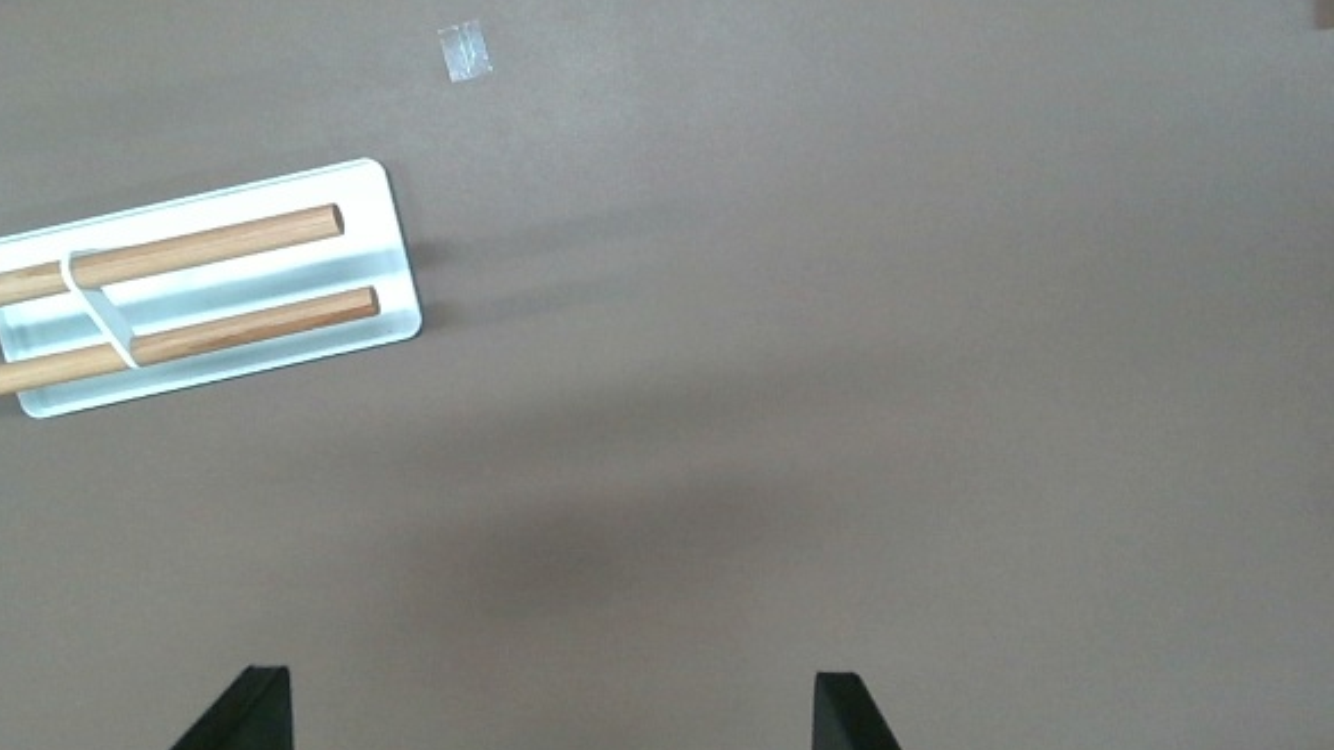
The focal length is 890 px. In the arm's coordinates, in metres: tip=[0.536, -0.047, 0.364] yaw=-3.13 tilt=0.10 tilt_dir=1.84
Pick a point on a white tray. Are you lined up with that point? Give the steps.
White tray: at (206, 286)
Going straight down, the gripper lands at: (579, 346)
Error right in the picture ≈ -0.216 m
Error up in the picture ≈ 0.042 m
Picture right, in the arm's axes = (cos(yaw), sin(yaw)) = (cos(-3.13), sin(-3.13)) = (-1.000, -0.012)
Picture up, in the arm's axes = (-sin(yaw), cos(yaw)) = (0.012, -1.000)
Move = error right * picture right + error up * picture up = -0.216 * (-1.000, -0.012) + 0.042 * (0.012, -1.000) = (0.217, -0.039) m
Goal = tip + move = (0.536, -0.047) + (0.217, -0.039) = (0.753, -0.086) m
Length of the move = sqrt(0.217^2 + (-0.039)^2) = 0.220 m
Lined up (within 0.02 m)? 0.220 >= 0.02, so no
